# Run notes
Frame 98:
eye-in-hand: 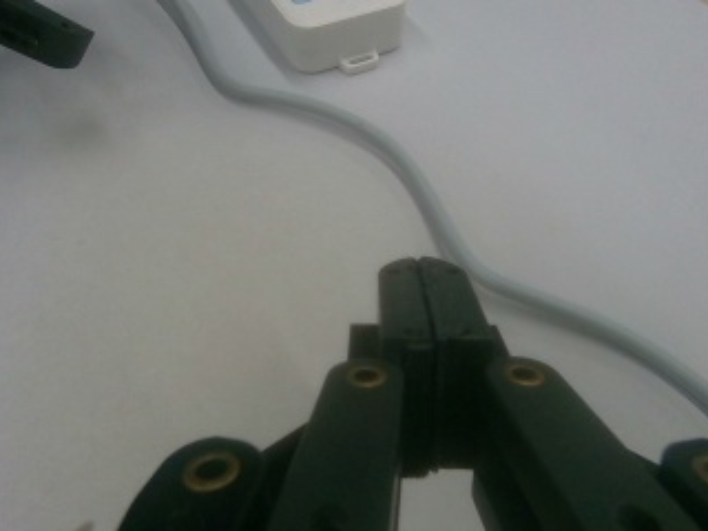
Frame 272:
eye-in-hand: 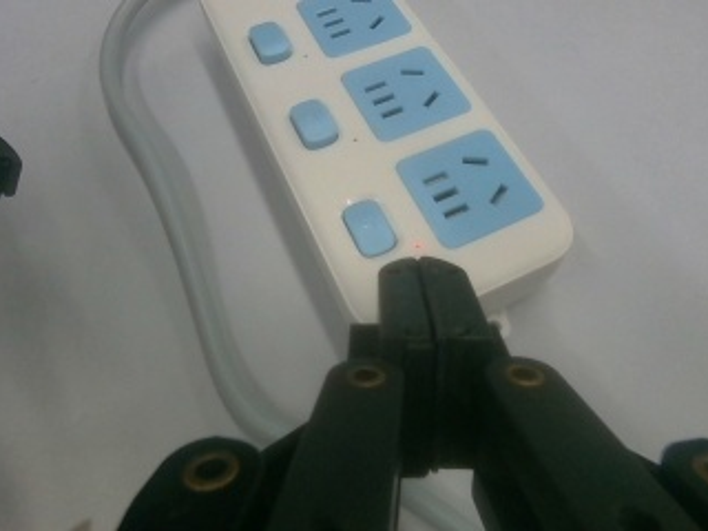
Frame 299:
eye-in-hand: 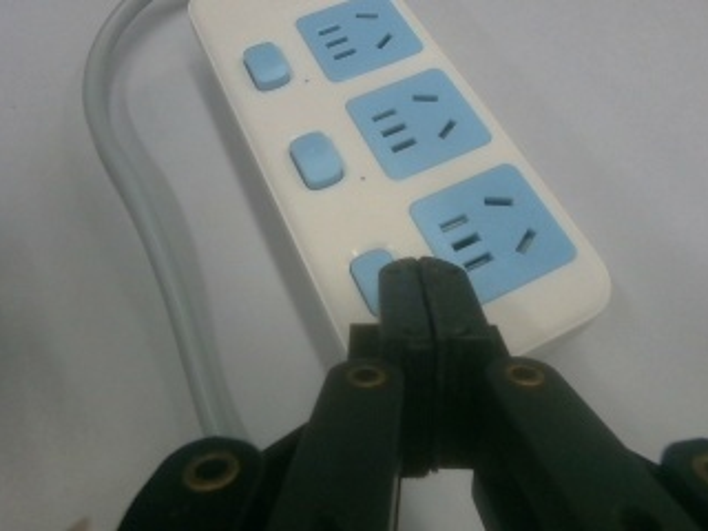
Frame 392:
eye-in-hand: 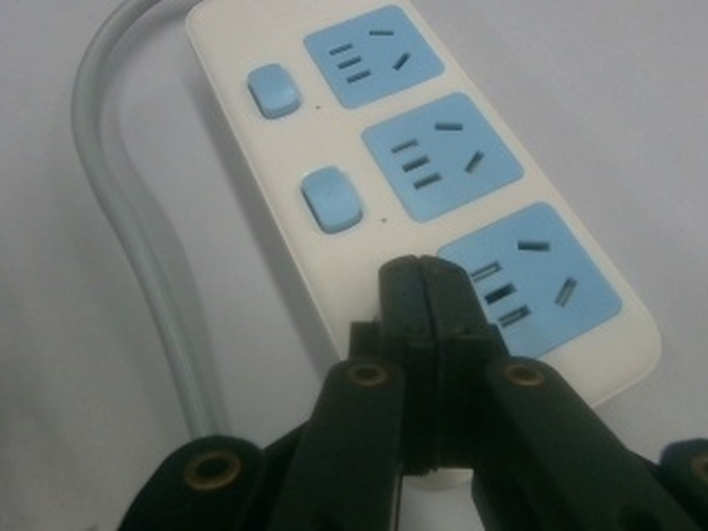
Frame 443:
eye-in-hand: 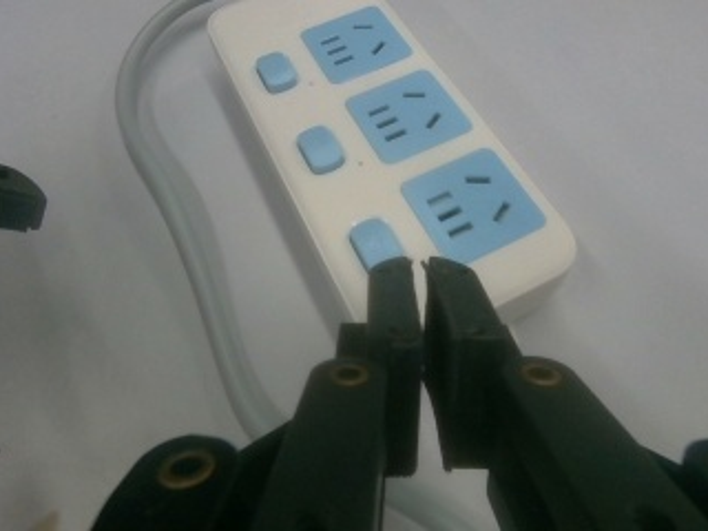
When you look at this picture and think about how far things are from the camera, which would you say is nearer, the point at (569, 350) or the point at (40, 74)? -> The point at (569, 350), by the look of it.
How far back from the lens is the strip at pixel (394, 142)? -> 16.1 centimeters from the camera.
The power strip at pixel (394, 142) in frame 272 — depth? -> I'd say 15.2 centimeters.
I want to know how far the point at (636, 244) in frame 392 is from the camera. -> Around 15.1 centimeters.
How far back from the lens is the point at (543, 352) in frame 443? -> Looks like 15.6 centimeters.
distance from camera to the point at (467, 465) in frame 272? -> It's roughly 7.9 centimeters from the lens.
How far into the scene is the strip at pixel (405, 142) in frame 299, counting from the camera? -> Roughly 14.1 centimeters from the viewpoint.
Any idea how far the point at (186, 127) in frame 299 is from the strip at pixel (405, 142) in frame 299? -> They're about 9.2 centimeters apart.
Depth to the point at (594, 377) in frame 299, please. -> The camera is 14.0 centimeters from the point at (594, 377) in frame 299.
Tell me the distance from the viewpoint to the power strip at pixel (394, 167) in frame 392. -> I'd say 13.0 centimeters.
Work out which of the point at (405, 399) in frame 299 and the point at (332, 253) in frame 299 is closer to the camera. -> That would be the point at (405, 399) in frame 299.
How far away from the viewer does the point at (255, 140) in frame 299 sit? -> About 14.6 centimeters from the camera.
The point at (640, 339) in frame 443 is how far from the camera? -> Estimated at 15.5 centimeters.
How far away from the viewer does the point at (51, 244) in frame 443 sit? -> I'd estimate 19.0 centimeters.
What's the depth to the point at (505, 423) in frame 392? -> It's about 6.3 centimeters away.
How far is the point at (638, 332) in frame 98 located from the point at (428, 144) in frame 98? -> Just about 12.9 centimeters.
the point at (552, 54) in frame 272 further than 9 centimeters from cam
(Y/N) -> Y
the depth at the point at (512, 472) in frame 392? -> Roughly 6.1 centimeters from the viewpoint.
